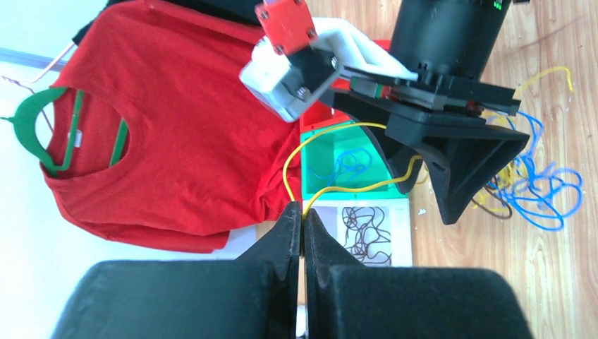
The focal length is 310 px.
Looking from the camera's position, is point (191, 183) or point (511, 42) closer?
point (511, 42)

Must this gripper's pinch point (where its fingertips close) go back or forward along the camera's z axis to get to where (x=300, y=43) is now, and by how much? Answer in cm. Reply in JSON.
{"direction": "back", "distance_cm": 2.0}

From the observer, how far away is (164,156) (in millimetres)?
551

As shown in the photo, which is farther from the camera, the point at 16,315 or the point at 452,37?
the point at 16,315

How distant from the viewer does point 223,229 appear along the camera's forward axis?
0.672 metres

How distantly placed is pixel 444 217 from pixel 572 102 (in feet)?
0.827

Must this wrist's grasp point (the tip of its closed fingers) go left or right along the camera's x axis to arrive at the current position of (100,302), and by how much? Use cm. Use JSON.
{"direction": "left", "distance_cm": 2.1}

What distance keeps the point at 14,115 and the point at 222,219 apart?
1.245 feet

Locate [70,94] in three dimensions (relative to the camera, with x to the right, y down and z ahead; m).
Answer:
(-0.328, -0.110, 0.423)

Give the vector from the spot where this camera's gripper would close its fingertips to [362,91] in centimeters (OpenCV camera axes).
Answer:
(3.3, -6.4, 2.3)

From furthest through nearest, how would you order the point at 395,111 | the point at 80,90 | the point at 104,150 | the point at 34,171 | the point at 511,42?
1. the point at 34,171
2. the point at 104,150
3. the point at 80,90
4. the point at 511,42
5. the point at 395,111

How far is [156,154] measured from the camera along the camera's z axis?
0.541 m

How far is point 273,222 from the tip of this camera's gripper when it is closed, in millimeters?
612

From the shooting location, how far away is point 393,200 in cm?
45.1

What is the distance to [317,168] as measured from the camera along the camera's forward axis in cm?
56.9

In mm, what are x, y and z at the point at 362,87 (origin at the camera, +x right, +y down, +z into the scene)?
(33, -47, 170)

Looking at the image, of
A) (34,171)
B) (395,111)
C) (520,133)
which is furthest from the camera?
(34,171)

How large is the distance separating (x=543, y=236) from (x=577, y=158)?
3.73 inches

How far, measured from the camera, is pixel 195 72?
485mm

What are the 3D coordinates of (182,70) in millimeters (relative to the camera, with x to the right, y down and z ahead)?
(-191, -160, 476)

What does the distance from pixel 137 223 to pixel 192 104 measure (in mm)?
265

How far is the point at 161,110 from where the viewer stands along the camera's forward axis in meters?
0.499

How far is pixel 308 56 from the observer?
13.4 cm

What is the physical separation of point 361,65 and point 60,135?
1.650ft

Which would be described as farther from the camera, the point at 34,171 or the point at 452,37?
the point at 34,171

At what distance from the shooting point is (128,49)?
1.388 feet

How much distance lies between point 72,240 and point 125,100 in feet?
0.995
